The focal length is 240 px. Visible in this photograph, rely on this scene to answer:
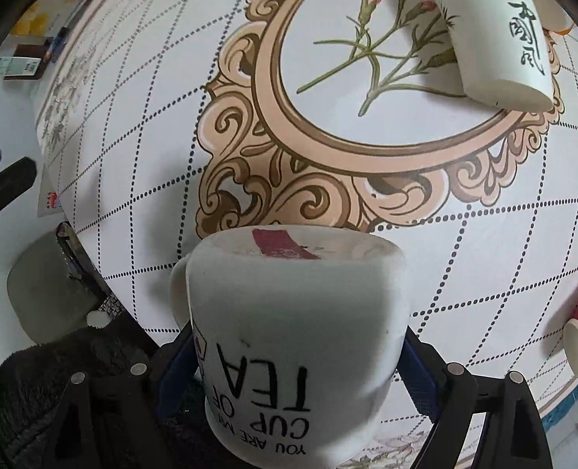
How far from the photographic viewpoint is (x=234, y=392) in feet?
0.209

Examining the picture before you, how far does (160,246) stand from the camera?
0.168m

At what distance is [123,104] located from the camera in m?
0.153

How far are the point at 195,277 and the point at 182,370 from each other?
1.66 inches

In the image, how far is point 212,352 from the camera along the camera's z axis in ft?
0.221

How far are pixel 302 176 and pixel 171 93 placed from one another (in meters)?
0.120

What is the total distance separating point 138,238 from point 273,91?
152 mm

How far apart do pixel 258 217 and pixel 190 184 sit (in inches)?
2.12

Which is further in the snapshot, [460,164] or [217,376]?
[460,164]

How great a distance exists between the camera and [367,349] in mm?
63

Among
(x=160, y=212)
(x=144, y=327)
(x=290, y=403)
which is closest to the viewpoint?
(x=290, y=403)

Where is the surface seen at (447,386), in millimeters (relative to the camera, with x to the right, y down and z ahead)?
(55, 51, 57)

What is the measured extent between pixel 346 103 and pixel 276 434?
0.155m

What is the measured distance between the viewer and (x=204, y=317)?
6.8cm

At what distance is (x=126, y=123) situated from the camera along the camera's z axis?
0.156 m

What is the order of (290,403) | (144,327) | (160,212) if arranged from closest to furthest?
(290,403)
(160,212)
(144,327)

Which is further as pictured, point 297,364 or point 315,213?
point 315,213

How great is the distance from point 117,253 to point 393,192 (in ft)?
0.758

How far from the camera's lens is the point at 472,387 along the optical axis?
0.051 m

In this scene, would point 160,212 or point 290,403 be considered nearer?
point 290,403

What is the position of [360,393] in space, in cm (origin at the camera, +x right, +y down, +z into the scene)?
(2.3, 5.0, 6.3)

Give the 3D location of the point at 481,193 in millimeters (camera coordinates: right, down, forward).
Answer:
(112, -26, 106)

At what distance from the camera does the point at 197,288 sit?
2.75 inches
